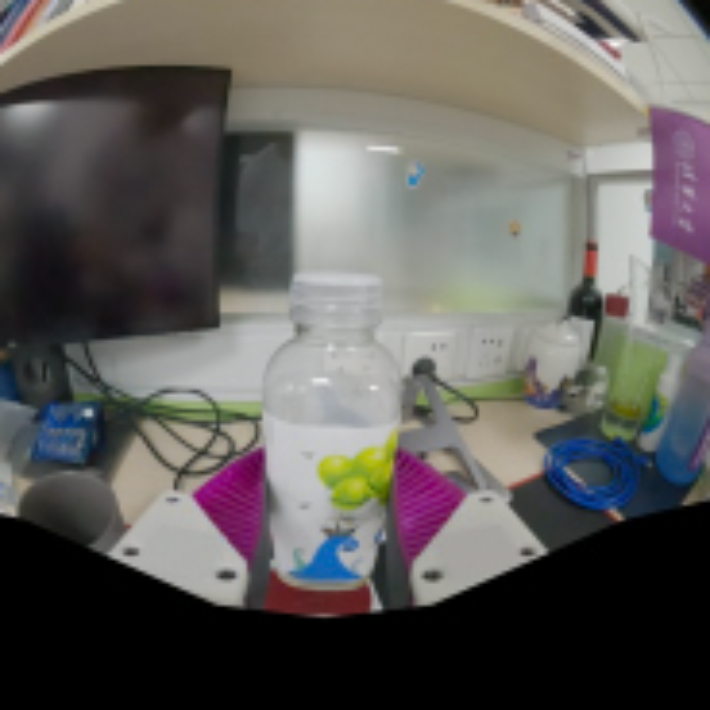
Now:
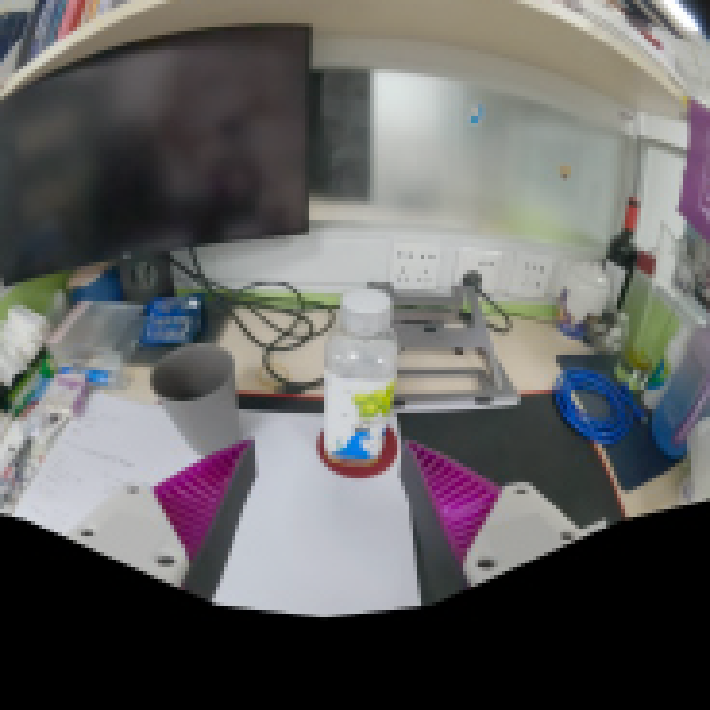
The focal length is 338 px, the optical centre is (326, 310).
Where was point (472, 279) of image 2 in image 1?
[424, 367]
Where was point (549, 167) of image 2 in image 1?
[496, 227]
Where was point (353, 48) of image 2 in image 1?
[276, 103]
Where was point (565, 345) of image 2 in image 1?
[541, 419]
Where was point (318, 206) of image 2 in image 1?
[231, 297]
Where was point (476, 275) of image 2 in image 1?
[428, 362]
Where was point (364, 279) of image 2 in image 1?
hidden
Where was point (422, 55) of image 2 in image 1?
[353, 110]
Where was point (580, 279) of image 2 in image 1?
[548, 342]
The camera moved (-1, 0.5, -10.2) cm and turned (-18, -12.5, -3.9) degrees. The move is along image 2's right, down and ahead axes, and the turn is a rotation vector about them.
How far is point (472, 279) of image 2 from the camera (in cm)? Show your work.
Match in image 1: (424, 367)
Lens distortion: too large to triangulate
Depth ≈ 52.3 cm
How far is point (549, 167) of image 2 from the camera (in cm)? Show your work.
Match in image 1: (496, 227)
Lens distortion: too large to triangulate
Depth ≈ 46.1 cm
